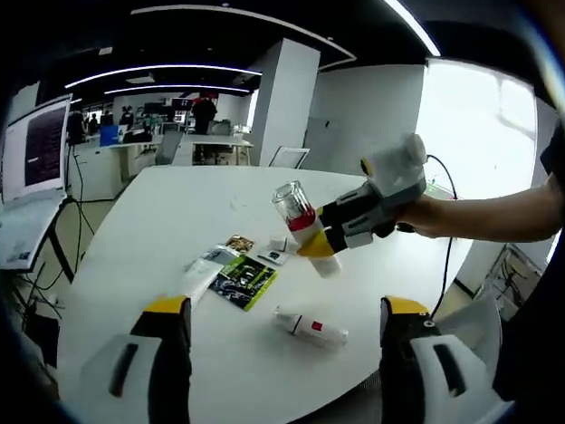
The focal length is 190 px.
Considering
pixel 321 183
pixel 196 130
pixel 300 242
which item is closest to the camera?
pixel 300 242

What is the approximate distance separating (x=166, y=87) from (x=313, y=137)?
17.780 feet

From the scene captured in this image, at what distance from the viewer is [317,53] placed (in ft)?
7.745

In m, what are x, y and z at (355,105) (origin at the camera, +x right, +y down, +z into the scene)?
(1.250, -1.846, 2.764)

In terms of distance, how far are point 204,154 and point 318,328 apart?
3.621 metres

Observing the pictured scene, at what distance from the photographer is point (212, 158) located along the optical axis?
11.194 ft

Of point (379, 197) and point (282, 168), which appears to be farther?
point (282, 168)

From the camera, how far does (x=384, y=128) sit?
93.83 inches

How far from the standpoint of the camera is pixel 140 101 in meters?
4.323

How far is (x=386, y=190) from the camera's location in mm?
181

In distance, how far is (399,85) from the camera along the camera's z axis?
6.516 ft

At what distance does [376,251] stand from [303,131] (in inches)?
115.26

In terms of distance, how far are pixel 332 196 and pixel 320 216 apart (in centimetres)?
67.7

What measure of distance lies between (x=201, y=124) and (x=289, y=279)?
13.198ft

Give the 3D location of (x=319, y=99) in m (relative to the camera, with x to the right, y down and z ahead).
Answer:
(0.765, -2.396, 3.500)

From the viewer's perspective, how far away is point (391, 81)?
82.11 inches

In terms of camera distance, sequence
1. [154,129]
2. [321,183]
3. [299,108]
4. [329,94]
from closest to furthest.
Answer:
[321,183], [299,108], [329,94], [154,129]

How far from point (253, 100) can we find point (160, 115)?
2.918 m

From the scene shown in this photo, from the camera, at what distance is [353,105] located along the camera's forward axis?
9.175 ft

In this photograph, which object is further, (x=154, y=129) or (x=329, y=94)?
(x=154, y=129)

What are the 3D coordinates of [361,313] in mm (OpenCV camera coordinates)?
(152, 195, 308)

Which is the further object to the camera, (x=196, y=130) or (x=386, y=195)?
(x=196, y=130)

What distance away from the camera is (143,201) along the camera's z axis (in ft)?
1.802
